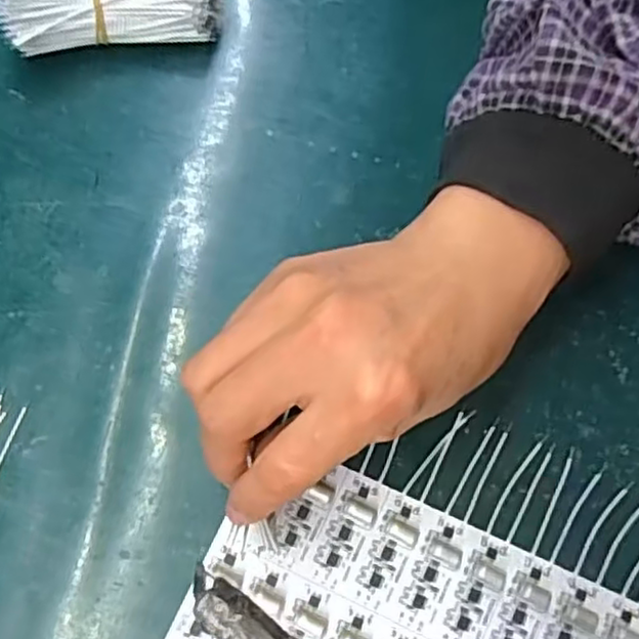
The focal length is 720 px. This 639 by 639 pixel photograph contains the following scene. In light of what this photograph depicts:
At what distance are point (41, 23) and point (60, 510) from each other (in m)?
0.213

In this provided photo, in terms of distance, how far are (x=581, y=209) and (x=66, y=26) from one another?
9.10 inches

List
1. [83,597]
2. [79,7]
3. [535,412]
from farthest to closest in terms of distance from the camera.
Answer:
[79,7]
[535,412]
[83,597]

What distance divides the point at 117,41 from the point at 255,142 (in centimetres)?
7.9

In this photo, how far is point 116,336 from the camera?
29.7 centimetres

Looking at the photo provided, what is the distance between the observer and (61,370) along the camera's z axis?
0.951 feet

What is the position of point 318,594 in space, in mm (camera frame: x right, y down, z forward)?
(-1, 106, 264)

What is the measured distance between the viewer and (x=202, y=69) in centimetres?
35.3

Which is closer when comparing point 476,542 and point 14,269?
point 476,542

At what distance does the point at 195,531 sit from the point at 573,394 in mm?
164

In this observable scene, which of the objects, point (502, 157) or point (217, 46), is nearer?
point (502, 157)

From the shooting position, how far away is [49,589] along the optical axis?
25.7 cm

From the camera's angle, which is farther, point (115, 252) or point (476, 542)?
point (115, 252)

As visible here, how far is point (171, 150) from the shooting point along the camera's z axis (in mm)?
333

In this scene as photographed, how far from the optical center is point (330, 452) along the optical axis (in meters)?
0.222

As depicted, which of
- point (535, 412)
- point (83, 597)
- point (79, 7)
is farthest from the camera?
point (79, 7)

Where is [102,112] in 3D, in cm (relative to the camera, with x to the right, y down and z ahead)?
(-10.1, -9.3, 33.7)

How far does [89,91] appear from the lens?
0.342 metres

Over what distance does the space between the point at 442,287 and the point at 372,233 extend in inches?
3.49

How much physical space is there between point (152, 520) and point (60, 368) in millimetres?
75

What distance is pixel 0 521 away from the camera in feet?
0.868

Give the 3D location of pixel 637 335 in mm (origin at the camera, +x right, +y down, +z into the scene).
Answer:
(130, 9, 314)

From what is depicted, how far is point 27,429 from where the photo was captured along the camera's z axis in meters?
0.279
